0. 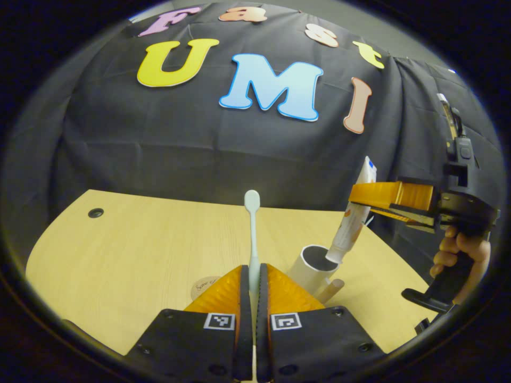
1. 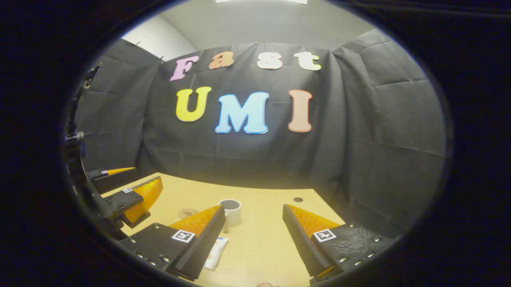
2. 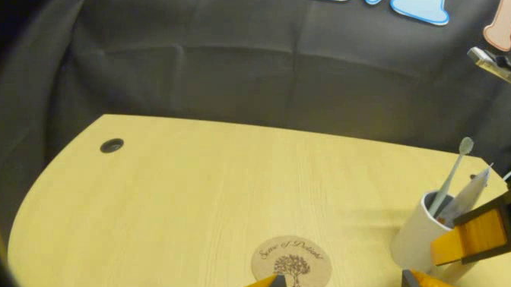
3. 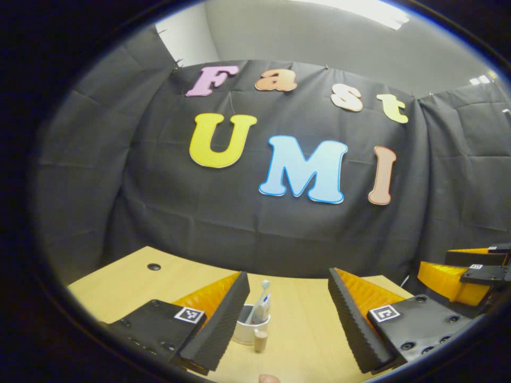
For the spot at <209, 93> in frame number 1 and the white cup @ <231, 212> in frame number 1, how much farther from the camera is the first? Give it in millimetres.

503

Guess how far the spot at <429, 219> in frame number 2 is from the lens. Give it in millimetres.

207

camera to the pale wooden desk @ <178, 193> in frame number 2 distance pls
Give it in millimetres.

378

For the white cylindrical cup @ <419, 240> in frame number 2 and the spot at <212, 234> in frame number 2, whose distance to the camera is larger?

spot at <212, 234> in frame number 2

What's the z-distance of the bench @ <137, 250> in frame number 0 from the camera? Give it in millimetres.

304

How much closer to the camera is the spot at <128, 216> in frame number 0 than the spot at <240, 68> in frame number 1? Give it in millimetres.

443

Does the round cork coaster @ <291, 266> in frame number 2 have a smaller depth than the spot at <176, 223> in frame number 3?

yes

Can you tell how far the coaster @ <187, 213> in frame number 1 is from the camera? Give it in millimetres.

392

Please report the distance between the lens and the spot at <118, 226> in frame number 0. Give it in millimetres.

355

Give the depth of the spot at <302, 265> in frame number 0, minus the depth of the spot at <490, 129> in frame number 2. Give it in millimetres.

-277

